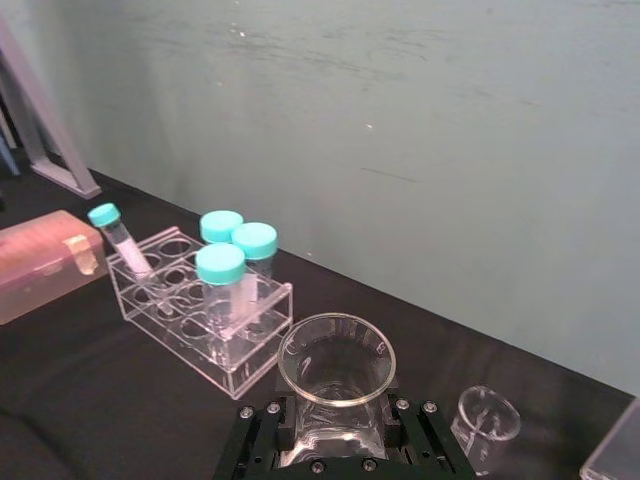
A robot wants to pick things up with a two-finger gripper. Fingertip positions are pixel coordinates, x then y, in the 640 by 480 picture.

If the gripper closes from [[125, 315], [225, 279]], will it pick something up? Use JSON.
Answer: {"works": false, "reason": "finger_hits_object"}

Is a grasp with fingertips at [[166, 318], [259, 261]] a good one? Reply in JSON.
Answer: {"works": false, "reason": "finger_hits_object"}

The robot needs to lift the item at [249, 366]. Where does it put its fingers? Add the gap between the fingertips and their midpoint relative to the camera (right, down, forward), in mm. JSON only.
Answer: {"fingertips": [[187, 288], [278, 253]], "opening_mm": 80, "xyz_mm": [-65, 23, 311]}

